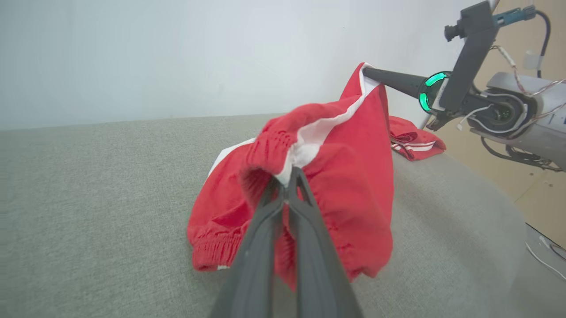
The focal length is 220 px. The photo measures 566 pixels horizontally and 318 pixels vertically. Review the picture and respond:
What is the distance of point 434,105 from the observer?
246 millimetres

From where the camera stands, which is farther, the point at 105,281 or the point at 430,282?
the point at 430,282

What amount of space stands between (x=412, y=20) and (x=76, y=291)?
108.7 centimetres

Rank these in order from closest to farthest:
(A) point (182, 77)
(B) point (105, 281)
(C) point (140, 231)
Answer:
1. (B) point (105, 281)
2. (C) point (140, 231)
3. (A) point (182, 77)

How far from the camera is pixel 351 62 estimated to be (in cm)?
72.8

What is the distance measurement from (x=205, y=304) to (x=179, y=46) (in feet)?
1.616

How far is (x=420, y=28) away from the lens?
2.668 feet

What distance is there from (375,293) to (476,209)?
0.335m

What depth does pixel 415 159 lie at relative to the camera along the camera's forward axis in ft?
1.570

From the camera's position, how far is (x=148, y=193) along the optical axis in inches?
8.79

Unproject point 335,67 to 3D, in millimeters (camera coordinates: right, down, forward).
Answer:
(174, -336, 708)

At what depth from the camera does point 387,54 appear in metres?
0.798

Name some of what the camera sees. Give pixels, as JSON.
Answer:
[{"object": "green ring light", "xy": [429, 88]}]

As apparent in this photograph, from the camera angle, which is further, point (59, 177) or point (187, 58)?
point (187, 58)

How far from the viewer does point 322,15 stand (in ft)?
1.899

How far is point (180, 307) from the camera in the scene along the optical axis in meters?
0.157

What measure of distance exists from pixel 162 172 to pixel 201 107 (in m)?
0.347

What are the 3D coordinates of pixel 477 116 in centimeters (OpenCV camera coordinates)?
(22.6, -6.1, 24.0)
